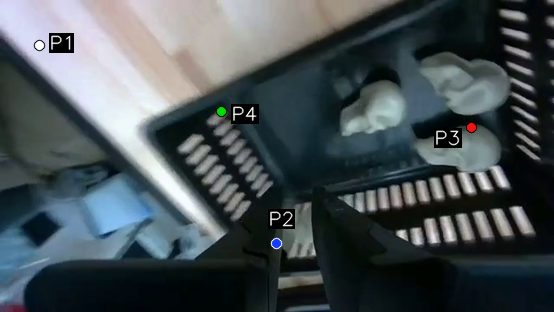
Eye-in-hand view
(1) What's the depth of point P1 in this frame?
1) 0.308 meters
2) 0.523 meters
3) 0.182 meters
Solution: 3) 0.182 meters
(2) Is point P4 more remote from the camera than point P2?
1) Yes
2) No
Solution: 1) Yes
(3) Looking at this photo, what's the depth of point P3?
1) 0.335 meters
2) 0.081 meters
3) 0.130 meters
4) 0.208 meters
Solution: 3) 0.130 meters
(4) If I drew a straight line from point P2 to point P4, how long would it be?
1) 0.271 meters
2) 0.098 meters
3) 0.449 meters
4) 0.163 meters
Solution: 2) 0.098 meters
